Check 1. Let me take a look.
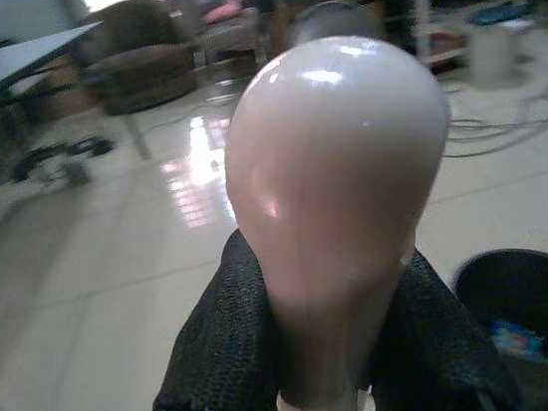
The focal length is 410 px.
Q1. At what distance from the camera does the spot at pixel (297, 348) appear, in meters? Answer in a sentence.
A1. It's about 0.066 meters away.

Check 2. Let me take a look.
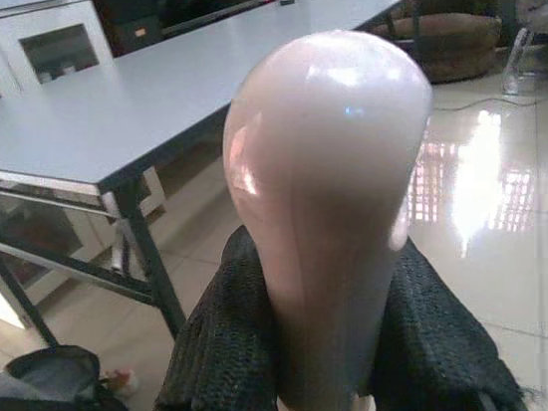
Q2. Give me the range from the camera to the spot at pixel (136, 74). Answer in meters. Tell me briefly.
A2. 0.847 meters from the camera.

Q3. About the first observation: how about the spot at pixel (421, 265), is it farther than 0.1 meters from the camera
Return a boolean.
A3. false

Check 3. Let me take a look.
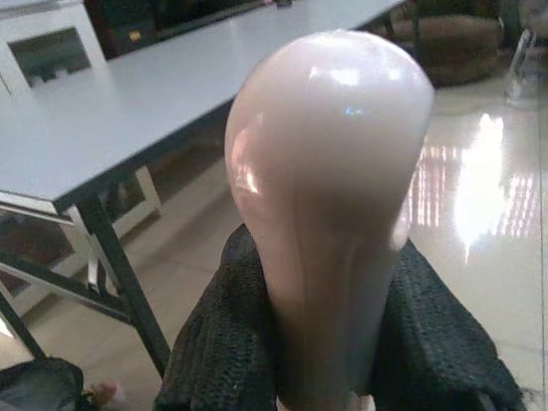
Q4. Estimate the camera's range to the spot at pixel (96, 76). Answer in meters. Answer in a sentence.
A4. I'd estimate 0.920 meters.

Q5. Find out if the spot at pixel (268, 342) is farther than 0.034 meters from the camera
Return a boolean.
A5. true

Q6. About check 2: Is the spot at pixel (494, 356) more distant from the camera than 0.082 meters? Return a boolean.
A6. false

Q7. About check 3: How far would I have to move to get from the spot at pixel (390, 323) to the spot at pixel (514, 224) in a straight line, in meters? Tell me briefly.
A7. ~1.265 meters

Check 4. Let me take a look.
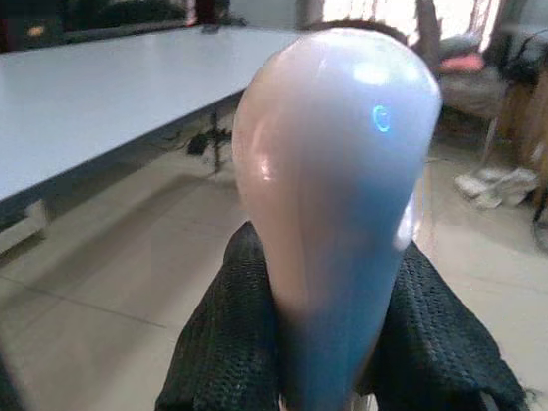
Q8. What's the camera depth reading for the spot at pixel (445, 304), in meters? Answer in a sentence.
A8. It's roughly 0.062 meters from the lens.

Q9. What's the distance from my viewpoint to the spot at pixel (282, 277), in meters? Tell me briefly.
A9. Around 0.063 meters.

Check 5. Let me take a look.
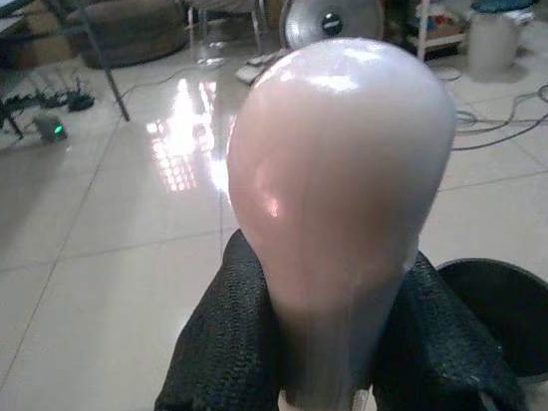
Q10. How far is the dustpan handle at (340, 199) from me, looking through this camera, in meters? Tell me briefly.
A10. About 0.062 meters from the camera.

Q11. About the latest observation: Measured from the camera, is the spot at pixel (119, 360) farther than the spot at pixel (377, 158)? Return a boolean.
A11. true

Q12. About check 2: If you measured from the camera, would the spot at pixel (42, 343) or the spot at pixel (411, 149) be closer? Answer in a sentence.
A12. The spot at pixel (411, 149) is nearer the lens.

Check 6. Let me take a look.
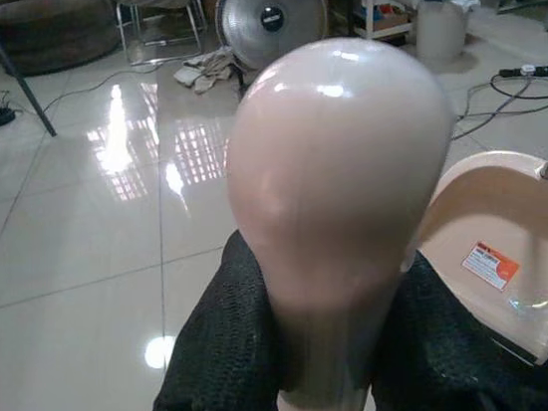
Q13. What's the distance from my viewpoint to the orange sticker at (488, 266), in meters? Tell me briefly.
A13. 0.526 meters.

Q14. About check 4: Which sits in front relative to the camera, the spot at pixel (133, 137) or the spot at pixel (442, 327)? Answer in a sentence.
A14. The spot at pixel (442, 327) is closer.

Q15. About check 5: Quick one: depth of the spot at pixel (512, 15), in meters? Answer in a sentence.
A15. I'd estimate 1.471 meters.

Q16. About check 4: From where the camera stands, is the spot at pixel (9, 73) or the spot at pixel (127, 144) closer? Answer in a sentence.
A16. The spot at pixel (127, 144) is nearer.

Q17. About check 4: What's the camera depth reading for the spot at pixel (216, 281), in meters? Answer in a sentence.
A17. It's 0.087 meters away.

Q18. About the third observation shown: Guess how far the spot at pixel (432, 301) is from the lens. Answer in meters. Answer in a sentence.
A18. Its depth is about 0.062 meters.

